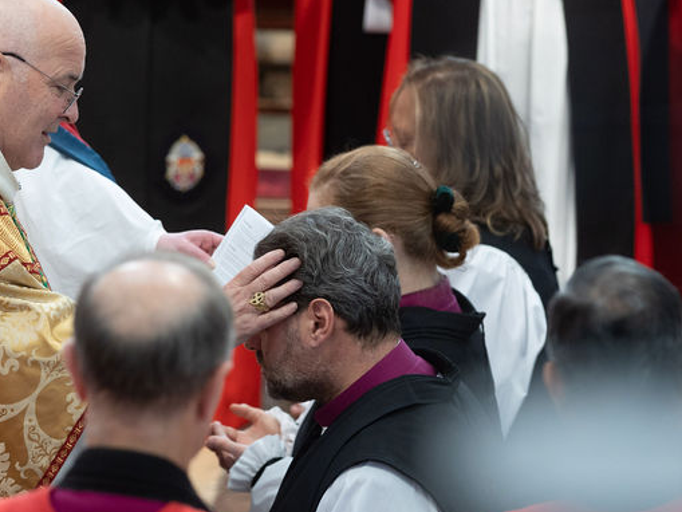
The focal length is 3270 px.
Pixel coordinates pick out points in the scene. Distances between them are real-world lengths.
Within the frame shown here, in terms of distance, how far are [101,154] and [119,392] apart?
7.61 m

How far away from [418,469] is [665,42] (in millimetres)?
7177

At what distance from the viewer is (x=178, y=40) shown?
11.6m

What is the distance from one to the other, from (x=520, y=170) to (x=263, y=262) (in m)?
2.89

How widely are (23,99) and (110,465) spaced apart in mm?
2859

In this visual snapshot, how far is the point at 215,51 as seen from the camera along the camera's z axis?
11.7 metres

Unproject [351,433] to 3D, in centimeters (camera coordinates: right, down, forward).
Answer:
(2, 30, 552)

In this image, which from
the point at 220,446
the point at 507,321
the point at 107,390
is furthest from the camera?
the point at 507,321

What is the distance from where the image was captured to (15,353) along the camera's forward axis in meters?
6.30

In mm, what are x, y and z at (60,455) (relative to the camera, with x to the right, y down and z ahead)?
(-553, 393, 6452)

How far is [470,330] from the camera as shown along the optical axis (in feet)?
22.7

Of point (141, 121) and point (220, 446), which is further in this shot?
point (141, 121)

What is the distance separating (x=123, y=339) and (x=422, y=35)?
764 cm

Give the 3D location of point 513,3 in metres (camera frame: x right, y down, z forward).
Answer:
(0.61, -0.89, 11.48)

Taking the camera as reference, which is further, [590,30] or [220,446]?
[590,30]

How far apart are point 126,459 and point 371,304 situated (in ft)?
6.03

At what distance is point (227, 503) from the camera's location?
33.2 feet

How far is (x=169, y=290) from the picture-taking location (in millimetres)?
4061

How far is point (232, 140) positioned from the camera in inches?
469

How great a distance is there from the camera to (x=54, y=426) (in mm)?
6413

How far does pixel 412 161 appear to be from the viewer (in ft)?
23.6

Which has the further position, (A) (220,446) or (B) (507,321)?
(B) (507,321)

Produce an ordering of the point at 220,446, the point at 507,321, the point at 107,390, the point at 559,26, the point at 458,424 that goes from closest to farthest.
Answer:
1. the point at 107,390
2. the point at 458,424
3. the point at 220,446
4. the point at 507,321
5. the point at 559,26
